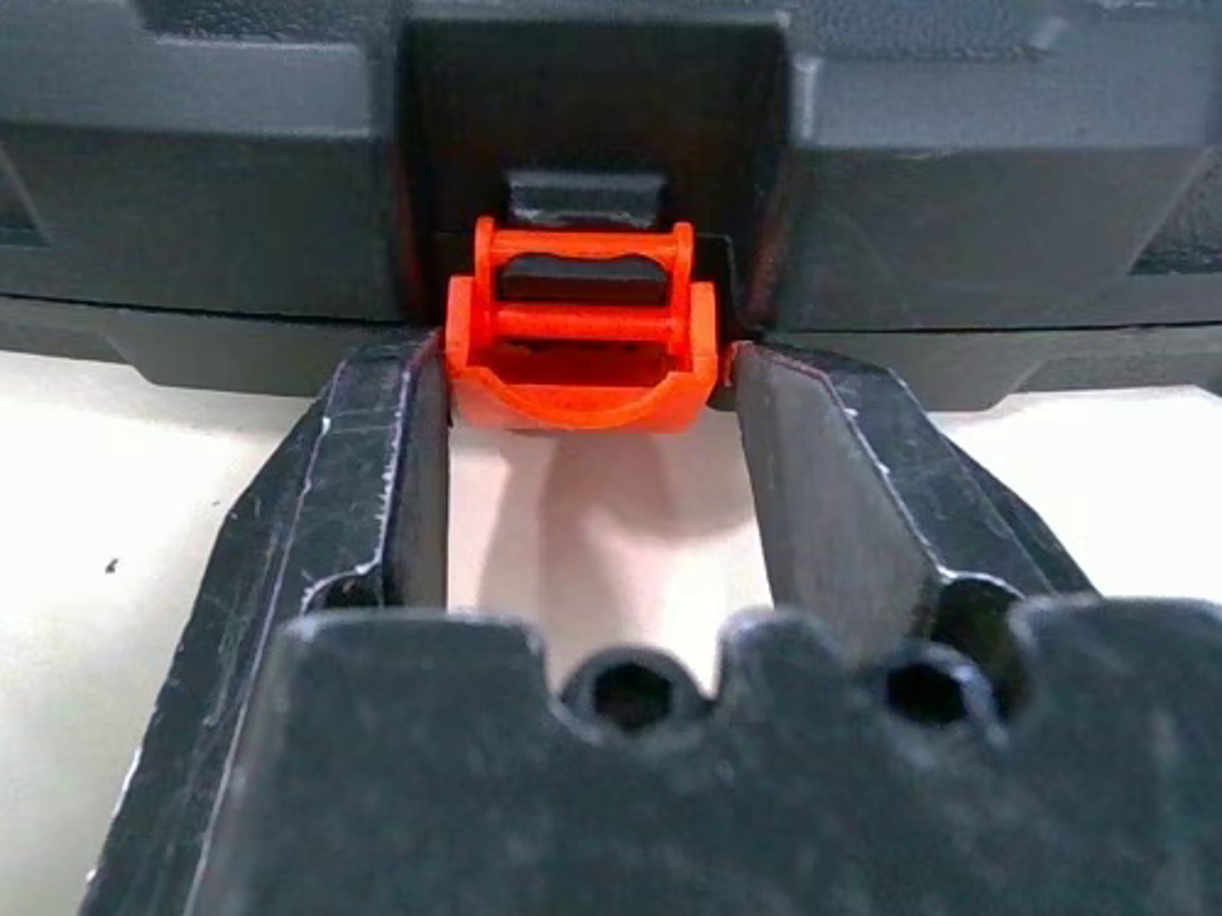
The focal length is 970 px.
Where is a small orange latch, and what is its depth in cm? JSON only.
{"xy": [579, 329], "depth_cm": 10.0}
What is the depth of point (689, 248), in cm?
9.7
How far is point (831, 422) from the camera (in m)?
0.081
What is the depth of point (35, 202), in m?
0.091
